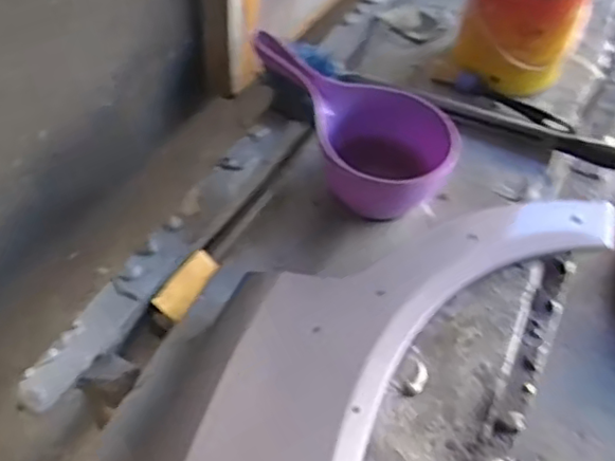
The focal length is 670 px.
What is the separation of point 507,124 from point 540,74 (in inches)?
3.12

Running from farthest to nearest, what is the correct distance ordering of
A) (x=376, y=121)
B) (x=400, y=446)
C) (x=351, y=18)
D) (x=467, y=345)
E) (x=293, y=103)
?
(x=351, y=18) > (x=293, y=103) > (x=376, y=121) > (x=467, y=345) > (x=400, y=446)

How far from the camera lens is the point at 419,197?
2.468 feet

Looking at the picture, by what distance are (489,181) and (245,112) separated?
0.441 m

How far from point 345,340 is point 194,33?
0.476 m

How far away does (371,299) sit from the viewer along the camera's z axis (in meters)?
0.707

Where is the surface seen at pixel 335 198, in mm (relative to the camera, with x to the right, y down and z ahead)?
(33, -39, 812)

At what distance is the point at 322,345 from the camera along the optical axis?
65.4 cm

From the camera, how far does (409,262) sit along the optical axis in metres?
0.755

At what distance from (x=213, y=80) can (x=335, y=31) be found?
23.3 cm

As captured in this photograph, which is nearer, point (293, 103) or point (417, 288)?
point (417, 288)

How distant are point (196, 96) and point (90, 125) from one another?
0.765 ft

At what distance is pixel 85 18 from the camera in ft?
2.273

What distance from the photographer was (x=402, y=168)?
786 millimetres

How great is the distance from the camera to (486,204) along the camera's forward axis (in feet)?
2.705

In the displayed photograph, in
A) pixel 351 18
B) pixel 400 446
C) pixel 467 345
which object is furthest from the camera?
pixel 351 18

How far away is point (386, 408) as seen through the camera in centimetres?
65.0

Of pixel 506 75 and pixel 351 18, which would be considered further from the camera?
pixel 351 18

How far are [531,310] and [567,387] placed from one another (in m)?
1.028

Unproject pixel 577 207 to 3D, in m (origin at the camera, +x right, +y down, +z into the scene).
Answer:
(0.326, -0.027, 0.826)

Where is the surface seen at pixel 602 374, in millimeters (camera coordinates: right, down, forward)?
(754, 370, 1745)

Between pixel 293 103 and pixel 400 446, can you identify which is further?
pixel 293 103

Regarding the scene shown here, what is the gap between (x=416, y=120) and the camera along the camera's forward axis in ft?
2.542
